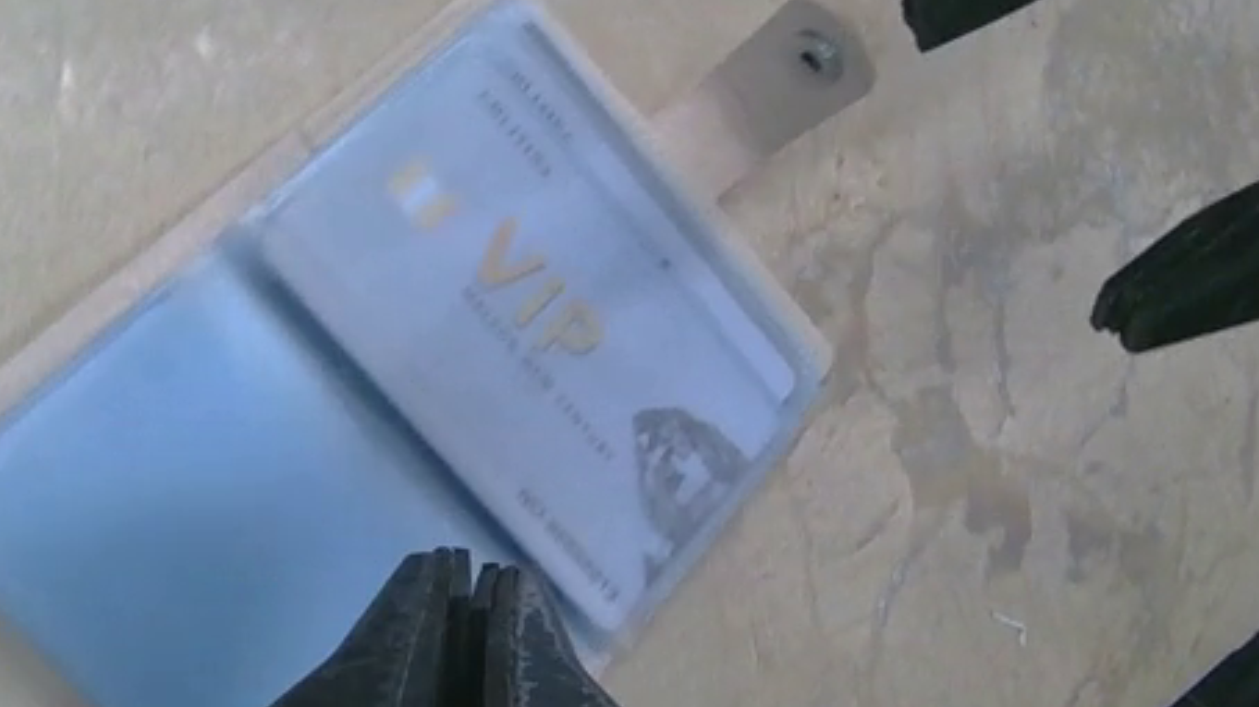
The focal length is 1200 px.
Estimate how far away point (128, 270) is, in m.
0.18
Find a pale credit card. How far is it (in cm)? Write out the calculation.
Location: (492, 250)
Opposite edges: (375, 106), (731, 509)
Size in pixels = sqrt((731 - 375)^2 + (509 - 106)^2) = 538 px
Physical size: about 9.3 cm
Distance from the camera = focal length * physical size / size in pixels = 1200 * 9.3 / 538 = 20.7 cm
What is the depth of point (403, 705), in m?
0.09
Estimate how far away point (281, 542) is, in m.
0.18
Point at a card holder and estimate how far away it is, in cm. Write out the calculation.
Location: (450, 342)
Opposite edges: (226, 187), (606, 653)
Size in pixels = sqrt((606 - 226)^2 + (653 - 187)^2) = 601 px
Physical size: about 9.9 cm
Distance from the camera = focal length * physical size / size in pixels = 1200 * 9.9 / 601 = 19.8 cm
